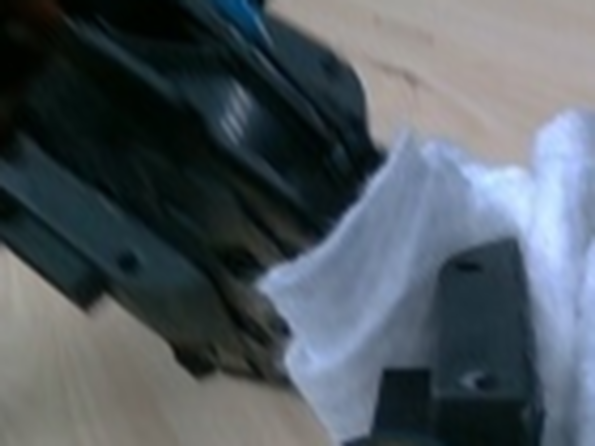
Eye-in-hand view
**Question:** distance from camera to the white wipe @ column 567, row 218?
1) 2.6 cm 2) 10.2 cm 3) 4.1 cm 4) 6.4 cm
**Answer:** 2) 10.2 cm

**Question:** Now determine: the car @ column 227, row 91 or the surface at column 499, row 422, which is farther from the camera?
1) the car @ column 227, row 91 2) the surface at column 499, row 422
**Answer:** 1) the car @ column 227, row 91

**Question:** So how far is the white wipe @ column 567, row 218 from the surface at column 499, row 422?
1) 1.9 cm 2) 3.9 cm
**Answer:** 2) 3.9 cm

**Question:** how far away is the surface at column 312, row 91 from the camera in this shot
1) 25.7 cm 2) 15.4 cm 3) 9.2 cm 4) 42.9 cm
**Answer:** 2) 15.4 cm

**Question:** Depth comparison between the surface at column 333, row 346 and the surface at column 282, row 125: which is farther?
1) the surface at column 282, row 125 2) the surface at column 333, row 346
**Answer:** 1) the surface at column 282, row 125

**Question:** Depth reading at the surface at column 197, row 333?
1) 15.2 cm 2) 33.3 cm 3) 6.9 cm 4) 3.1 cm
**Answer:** 1) 15.2 cm

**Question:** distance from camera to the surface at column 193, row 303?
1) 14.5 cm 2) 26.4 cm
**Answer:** 1) 14.5 cm

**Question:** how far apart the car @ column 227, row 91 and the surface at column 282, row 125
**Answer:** 1.0 cm.

